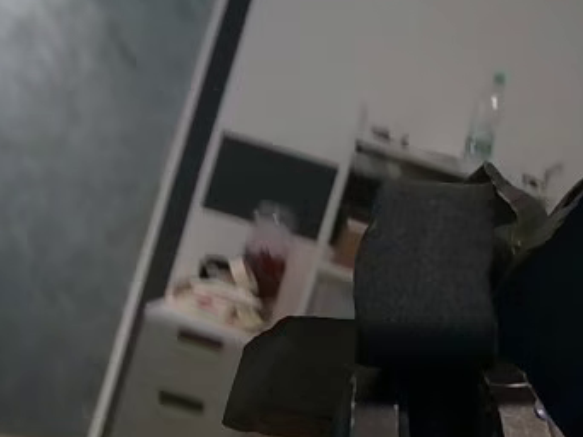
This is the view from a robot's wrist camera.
Which is closest to the camera between point (x=438, y=321) and the crumpled black foam scrap at (x=559, y=299)?

point (x=438, y=321)

Would you say point (x=150, y=4) sits under 11 ft away from the camera? Return a boolean.

true

Depth of point (x=181, y=140) from the viewer?

5.3 ft

By how much does the camera's distance to point (x=84, y=118) exceed its distance to point (x=355, y=393)?

5.0 ft

